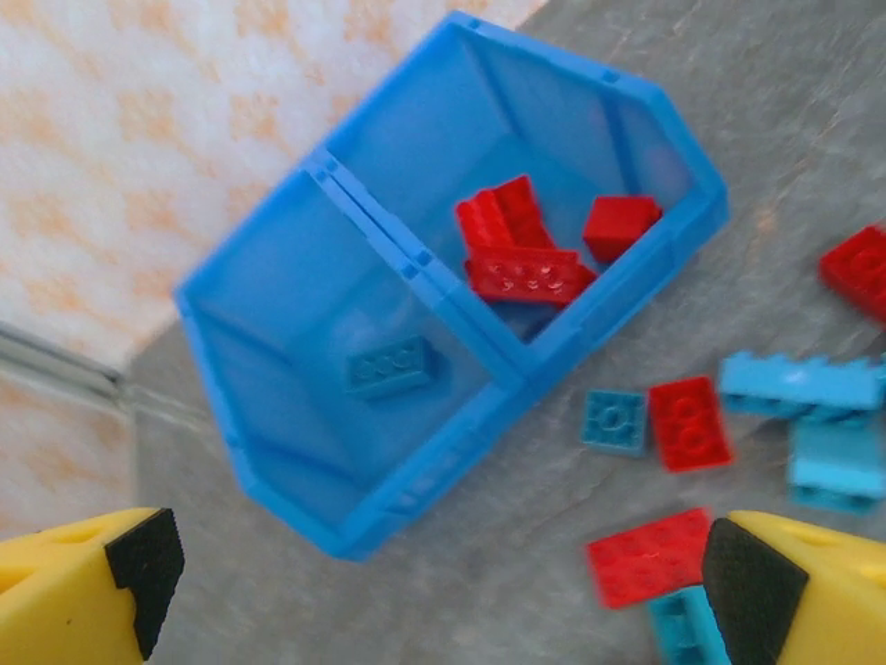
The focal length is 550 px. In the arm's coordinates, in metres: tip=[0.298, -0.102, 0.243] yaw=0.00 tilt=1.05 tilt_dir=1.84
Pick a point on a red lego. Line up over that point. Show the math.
Red lego: pixel (647, 561)
Spot straight below the gripper: (644, 613)
Error right in the picture ≈ 0.008 m
Error up in the picture ≈ 0.022 m
Picture right, in the arm's axes = (cos(yaw), sin(yaw)) = (cos(0.00), sin(0.00)) = (1.000, 0.000)
Picture up, in the arm's axes = (-sin(yaw), cos(yaw)) = (0.000, 1.000)
Move = error right × picture right + error up × picture up = 0.008 × (1.000, 0.000) + 0.022 × (0.000, 1.000) = (0.008, 0.022) m
New position = tip + move = (0.298, -0.102) + (0.008, 0.022) = (0.306, -0.080) m
Length of the move = √(0.008² + 0.022²) = 0.023 m
Lined up before moving (within 0.02 m)? 0.023 ≥ 0.02, so no
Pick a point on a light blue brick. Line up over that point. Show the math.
Light blue brick: pixel (613, 414)
Spot straight below the gripper: (644, 613)
Error right in the picture ≈ 0.004 m
Error up in the picture ≈ 0.100 m
Picture right, in the arm's axes = (cos(yaw), sin(yaw)) = (cos(0.00), sin(0.00)) = (1.000, 0.000)
Picture up, in the arm's axes = (-sin(yaw), cos(yaw)) = (0.000, 1.000)
Move = error right × picture right + error up × picture up = 0.004 × (1.000, 0.000) + 0.100 × (0.000, 1.000) = (0.004, 0.100) m
New position = tip + move = (0.298, -0.102) + (0.004, 0.100) = (0.302, -0.002) m
Length of the move = √(0.004² + 0.100²) = 0.100 m
Lined up before moving (within 0.02 m)? 0.100 ≥ 0.02, so no
